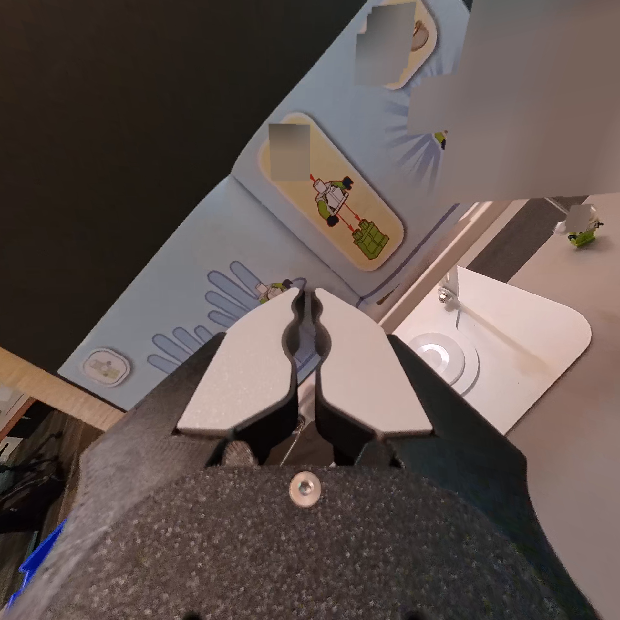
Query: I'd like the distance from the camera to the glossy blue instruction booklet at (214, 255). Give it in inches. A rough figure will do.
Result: Approx. 5 in.
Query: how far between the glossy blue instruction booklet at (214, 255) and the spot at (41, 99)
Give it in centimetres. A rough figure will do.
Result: Approx. 9 cm.
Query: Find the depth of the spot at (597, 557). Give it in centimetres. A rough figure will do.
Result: Approx. 17 cm.
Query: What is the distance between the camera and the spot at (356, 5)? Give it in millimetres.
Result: Approx. 119 mm.
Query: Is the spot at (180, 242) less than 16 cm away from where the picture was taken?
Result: Yep.
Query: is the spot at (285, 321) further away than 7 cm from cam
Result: Yep.
